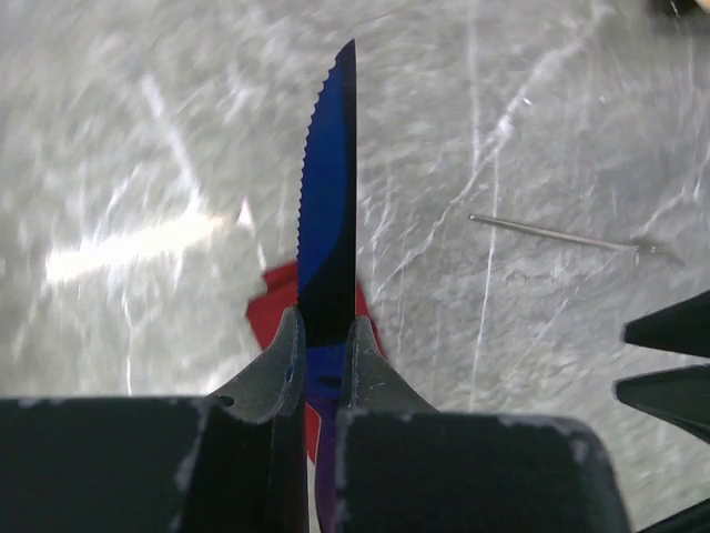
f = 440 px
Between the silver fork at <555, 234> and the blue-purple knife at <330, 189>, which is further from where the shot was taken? The silver fork.
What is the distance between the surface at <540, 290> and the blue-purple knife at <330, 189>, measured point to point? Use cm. 32.6 cm.
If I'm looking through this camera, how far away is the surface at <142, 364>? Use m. 0.335 m.
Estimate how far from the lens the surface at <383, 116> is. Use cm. 35.3 cm.
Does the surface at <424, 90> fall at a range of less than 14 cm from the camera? Nope.
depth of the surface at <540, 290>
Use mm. 397 mm.
